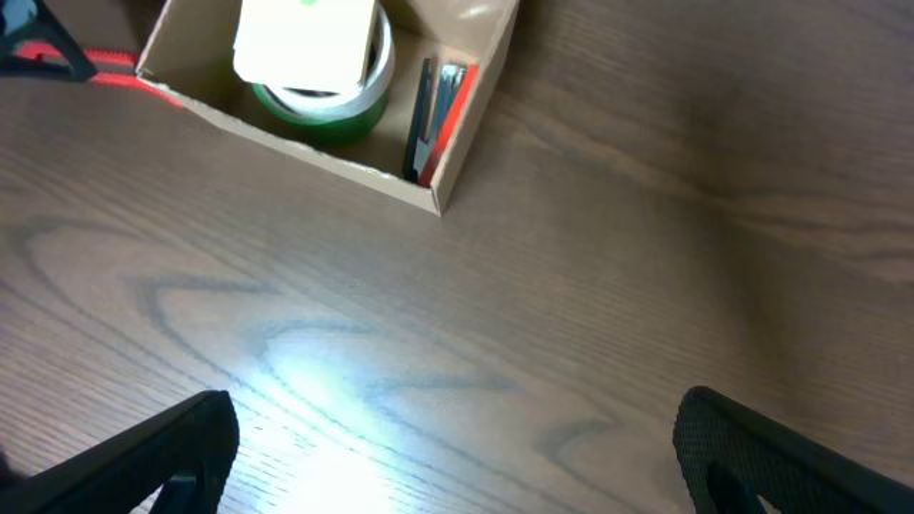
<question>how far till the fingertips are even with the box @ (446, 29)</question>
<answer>approximately 315 mm</answer>
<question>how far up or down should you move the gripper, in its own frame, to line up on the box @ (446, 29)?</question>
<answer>82 mm up</answer>
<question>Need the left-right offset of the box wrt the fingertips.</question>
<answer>7 mm left</answer>
